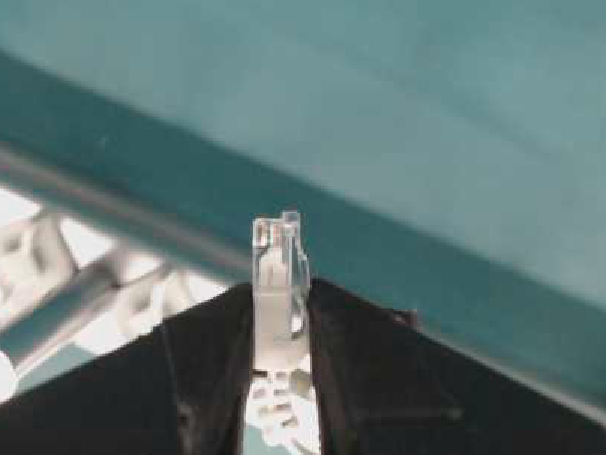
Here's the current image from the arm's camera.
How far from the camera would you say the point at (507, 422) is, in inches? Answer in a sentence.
From the lens, the point at (507, 422) is about 3.5 in away.
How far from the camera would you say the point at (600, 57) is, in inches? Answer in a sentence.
From the lens, the point at (600, 57) is about 8.6 in away.
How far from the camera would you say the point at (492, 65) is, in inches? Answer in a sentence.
From the lens, the point at (492, 65) is about 8.8 in away.
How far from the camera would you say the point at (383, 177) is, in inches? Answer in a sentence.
From the lens, the point at (383, 177) is about 9.2 in away.
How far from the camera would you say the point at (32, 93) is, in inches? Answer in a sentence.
From the lens, the point at (32, 93) is about 9.7 in away.
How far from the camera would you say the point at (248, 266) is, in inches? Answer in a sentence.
From the lens, the point at (248, 266) is about 9.1 in away.
